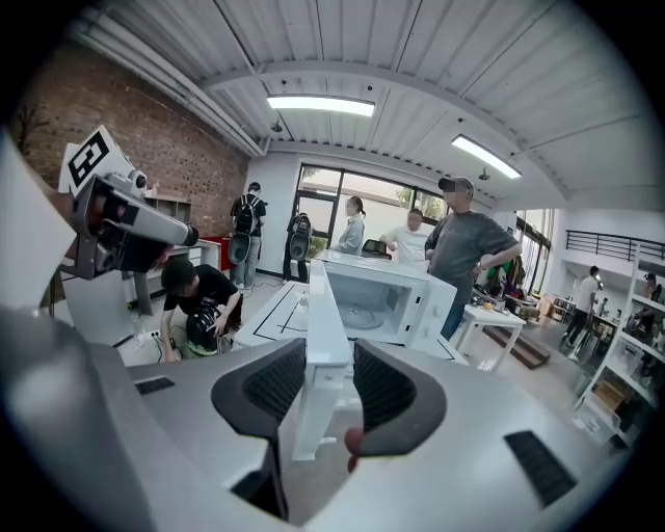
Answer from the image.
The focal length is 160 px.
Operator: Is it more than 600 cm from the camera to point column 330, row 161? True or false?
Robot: False.
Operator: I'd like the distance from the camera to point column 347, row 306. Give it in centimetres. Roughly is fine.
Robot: The camera is 66 cm from point column 347, row 306.
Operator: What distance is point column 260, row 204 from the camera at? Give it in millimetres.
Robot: 2204 mm.
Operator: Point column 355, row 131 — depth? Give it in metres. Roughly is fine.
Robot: Approximately 2.18 m.
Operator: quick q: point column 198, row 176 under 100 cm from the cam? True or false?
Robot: False.
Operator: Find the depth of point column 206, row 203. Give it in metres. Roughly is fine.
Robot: Roughly 2.12 m.
